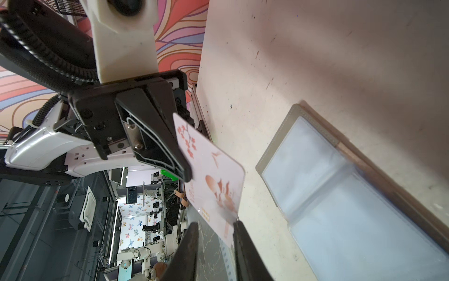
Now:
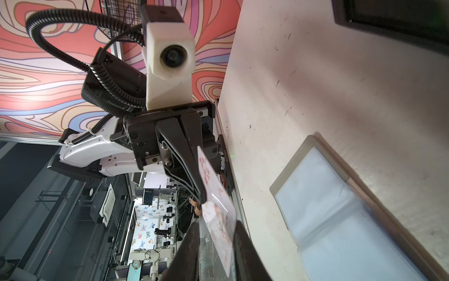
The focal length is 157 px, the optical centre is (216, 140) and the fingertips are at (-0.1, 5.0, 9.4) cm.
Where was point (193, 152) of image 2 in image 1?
[168, 125]
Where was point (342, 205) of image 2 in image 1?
[333, 172]
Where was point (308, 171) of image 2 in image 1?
[294, 142]
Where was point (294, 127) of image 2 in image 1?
[277, 99]
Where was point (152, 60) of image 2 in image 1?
[95, 2]
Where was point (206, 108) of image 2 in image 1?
[177, 78]
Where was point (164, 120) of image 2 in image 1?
[125, 92]
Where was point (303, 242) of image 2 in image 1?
[293, 216]
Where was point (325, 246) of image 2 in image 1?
[317, 216]
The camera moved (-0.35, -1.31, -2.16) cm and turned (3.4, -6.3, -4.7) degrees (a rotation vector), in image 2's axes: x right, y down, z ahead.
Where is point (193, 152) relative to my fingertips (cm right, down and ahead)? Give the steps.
Match in image 1: (168, 125)
Lens distortion: small, but non-square pixels can throw off triangulation
Estimated depth ≈ 13.8 cm
Right of the camera = (x − centre x) × depth / focal length = (193 − 216) × 13.8 / 157 = -2.0 cm
Down from the camera = (y − centre y) × depth / focal length = (152 − 140) × 13.8 / 157 = 1.1 cm
From the fingertips = (right, down, depth) − fingertips = (-2.0, 1.1, 13.8) − (-0.1, 5.0, 9.4) = (-1.9, -3.9, 4.4) cm
Between the fingers? no
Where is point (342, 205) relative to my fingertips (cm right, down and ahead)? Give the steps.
Match in image 1: (333, 172)
Lens distortion: small
With the camera's turn undone = (333, 172) rotated by (-3.4, 6.3, 4.7) degrees = (361, 197)
Shift in x = 361 − 342 = 19 px
Pixels from centre = 361 − 216 = 145 px
Depth = (focal length × move right − pixels from centre × move ahead) / shift = (157 × (-0.35) − 145 × (-2.16)) / 19 = (-54.95 − (-313.2)) / 19 = 258.25 / 19 = 13.6 cm
Right of the camera ≈ 11.0 cm
Down from the camera ≈ 5.3 cm
From the fingertips = (right, down, depth) − fingertips = (11.0, 5.3, 13.6) − (-0.1, 5.0, 9.4) = (11.1, 0.3, 4.2) cm
Between the fingers? no
